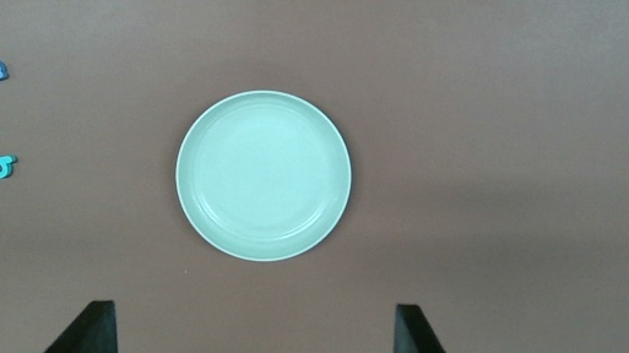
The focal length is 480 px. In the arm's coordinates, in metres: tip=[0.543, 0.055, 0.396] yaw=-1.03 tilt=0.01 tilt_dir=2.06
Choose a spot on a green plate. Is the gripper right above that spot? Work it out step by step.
Green plate: at (261, 163)
Where the gripper would land: (283, 153)
Error right in the picture ≈ -0.026 m
Error up in the picture ≈ -0.011 m
Picture right, in the arm's axes = (cos(yaw), sin(yaw)) = (cos(-1.03), sin(-1.03)) = (0.515, -0.857)
Picture up, in the arm's axes = (-sin(yaw), cos(yaw)) = (0.857, 0.515)
Move = error right · picture right + error up · picture up = -0.026 · (0.515, -0.857) + (-0.011) · (0.857, 0.515) = (-0.023, 0.017) m
Target = tip + move = (0.543, 0.055) + (-0.023, 0.017) = (0.520, 0.072) m
Length of the move = √((-0.023)² + 0.017²) = 0.029 m
Lined up (within 0.02 m)? 0.029 ≥ 0.02, so no
